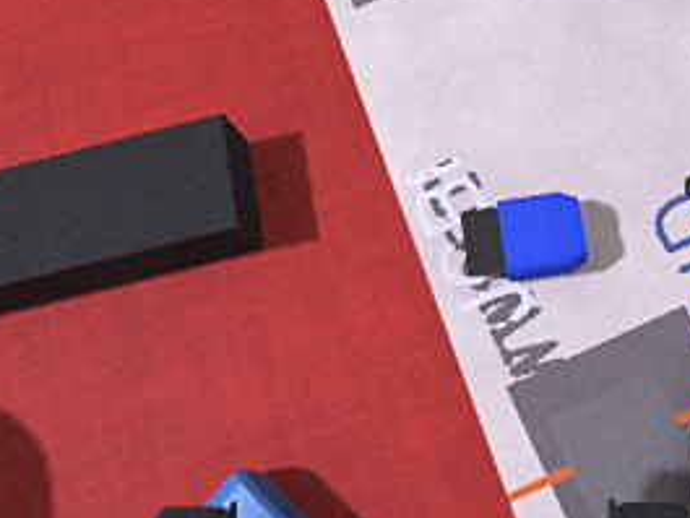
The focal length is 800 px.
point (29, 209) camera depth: 12 inches
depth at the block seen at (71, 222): 11 inches
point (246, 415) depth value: 11 inches
